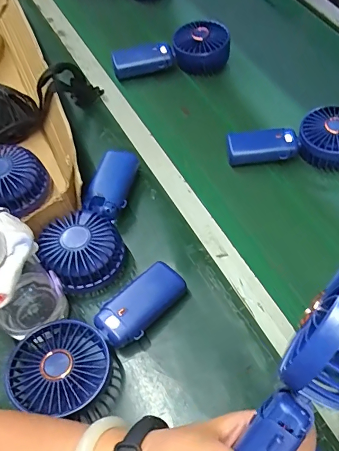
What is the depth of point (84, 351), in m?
0.356
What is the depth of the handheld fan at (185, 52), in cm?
62.3
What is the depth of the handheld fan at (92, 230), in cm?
44.8
